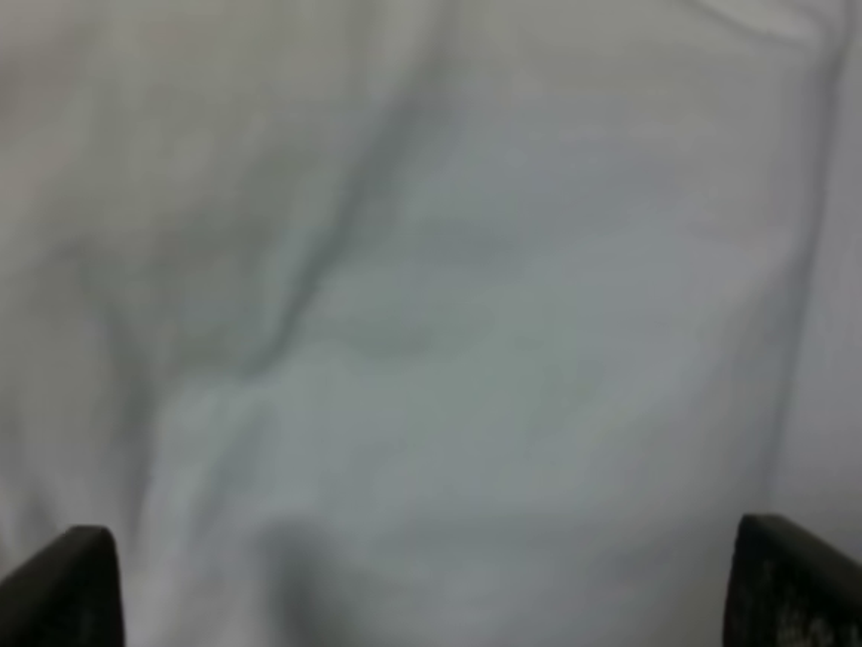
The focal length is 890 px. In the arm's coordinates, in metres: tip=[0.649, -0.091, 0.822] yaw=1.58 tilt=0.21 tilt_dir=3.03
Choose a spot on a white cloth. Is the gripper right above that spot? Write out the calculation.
White cloth: pixel (403, 326)
Going straight down, the gripper lands at: (396, 451)
Error right in the picture ≈ 0.001 m
Error up in the picture ≈ 0.026 m
Picture right, in the arm's axes = (cos(yaw), sin(yaw)) = (cos(1.58), sin(1.58)) = (-0.009, 1.000)
Picture up, in the arm's axes = (-sin(yaw), cos(yaw)) = (-1.000, -0.009)
Move = error right × picture right + error up × picture up = 0.001 × (-0.009, 1.000) + 0.026 × (-1.000, -0.009) = (-0.026, 0.001) m
New position = tip + move = (0.649, -0.091) + (-0.026, 0.001) = (0.623, -0.090) m
Length of the move = √((-0.026)² + 0.001²) = 0.026 m
Lined up (within 0.02 m)? 0.026 ≥ 0.02, so no
